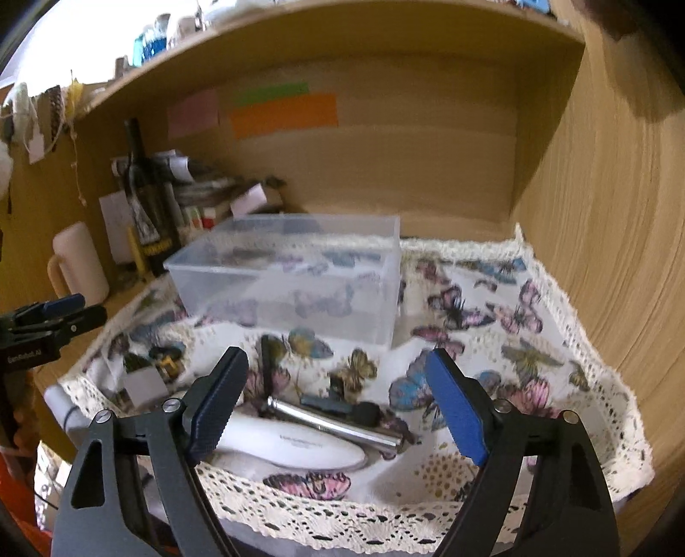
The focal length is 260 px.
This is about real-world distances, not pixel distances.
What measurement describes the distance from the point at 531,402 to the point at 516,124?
425 millimetres

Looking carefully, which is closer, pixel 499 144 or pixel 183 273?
pixel 183 273

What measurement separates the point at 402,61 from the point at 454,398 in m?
0.464

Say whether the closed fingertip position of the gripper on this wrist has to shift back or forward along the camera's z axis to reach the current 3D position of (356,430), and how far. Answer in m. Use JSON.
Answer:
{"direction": "forward", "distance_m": 0.031}

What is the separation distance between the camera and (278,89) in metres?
0.367

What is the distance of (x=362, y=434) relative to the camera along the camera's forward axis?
158 mm

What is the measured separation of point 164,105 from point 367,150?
469 mm

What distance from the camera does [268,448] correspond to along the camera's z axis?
0.467 ft

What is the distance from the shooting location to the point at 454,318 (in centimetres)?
27.1

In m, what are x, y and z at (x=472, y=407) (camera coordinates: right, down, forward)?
(0.043, 0.039, 0.069)

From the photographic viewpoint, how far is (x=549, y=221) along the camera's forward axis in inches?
10.28

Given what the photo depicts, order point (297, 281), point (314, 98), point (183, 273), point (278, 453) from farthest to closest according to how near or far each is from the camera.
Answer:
1. point (314, 98)
2. point (183, 273)
3. point (297, 281)
4. point (278, 453)

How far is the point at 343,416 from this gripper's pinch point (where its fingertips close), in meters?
0.074

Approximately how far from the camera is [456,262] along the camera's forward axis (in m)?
0.368

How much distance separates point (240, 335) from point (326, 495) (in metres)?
0.185

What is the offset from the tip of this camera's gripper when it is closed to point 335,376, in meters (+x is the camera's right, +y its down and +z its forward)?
(-0.002, 0.042, 0.089)

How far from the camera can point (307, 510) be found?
11.6 centimetres

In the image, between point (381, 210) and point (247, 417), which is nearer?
point (247, 417)

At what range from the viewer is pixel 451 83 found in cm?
30.6

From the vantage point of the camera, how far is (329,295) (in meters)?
0.227

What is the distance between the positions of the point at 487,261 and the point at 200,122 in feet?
1.948

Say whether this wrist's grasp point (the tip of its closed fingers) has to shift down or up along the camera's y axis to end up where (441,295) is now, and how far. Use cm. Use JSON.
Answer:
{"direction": "up", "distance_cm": 2.3}

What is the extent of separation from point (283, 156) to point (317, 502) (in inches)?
19.36

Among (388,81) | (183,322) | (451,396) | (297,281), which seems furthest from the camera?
(388,81)

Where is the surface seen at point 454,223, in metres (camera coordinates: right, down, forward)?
(0.216, -0.111, 0.438)

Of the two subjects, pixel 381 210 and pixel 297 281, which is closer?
pixel 297 281

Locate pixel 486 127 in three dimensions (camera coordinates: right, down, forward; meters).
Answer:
(0.250, -0.261, 0.332)
